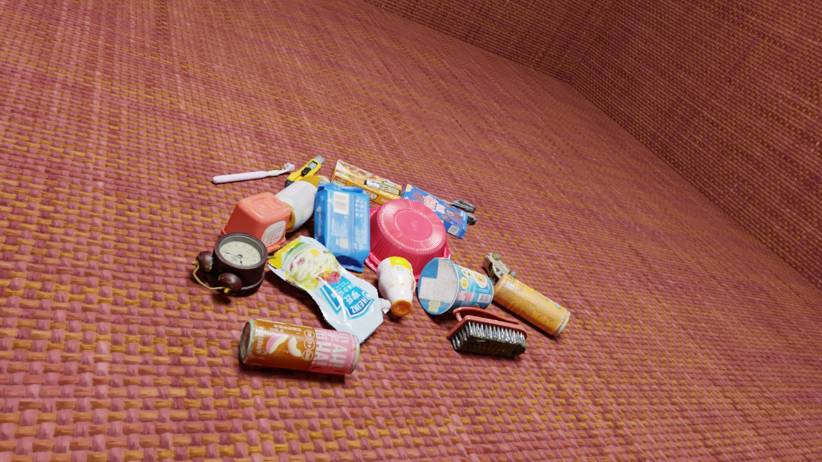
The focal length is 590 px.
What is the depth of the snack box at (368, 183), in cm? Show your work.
Edges: (334, 169), (400, 197)
Actual size across the line of sight ~ 15.6 cm
Size in pixels = sqrt((400 - 334)**2 + (197 - 169)**2) = 72 px
Distance from the camera = focal length * actual size / size in pixels = 590 * 15.6 / 72 = 127.8 cm
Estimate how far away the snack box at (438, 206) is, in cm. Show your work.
Edges: (403, 191), (466, 228)
Actual size across the line of sight ~ 16.2 cm
Size in pixels = sqrt((466 - 403)**2 + (228 - 191)**2) = 73 px
Distance from the camera = focal length * actual size / size in pixels = 590 * 16.2 / 73 = 130.9 cm
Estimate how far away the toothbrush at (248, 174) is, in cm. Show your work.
Edges: (212, 182), (295, 167)
Actual size across the line of sight ~ 15.8 cm
Size in pixels = sqrt((295 - 212)**2 + (182 - 167)**2) = 84 px
Distance from the camera = focal length * actual size / size in pixels = 590 * 15.8 / 84 = 111.0 cm
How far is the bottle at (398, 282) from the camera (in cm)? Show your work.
Edges: (395, 256), (398, 316)
Actual size across the line of sight ~ 10.0 cm
Size in pixels = sqrt((398 - 395)**2 + (316 - 256)**2) = 60 px
Distance from the camera = focal length * actual size / size in pixels = 590 * 10.0 / 60 = 98.3 cm
